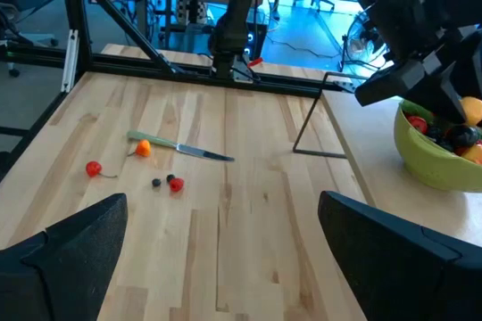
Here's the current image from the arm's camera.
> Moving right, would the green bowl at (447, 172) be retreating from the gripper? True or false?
True
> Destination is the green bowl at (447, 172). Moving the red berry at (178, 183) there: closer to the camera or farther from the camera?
Closer
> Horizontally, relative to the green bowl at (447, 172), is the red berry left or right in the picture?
Left
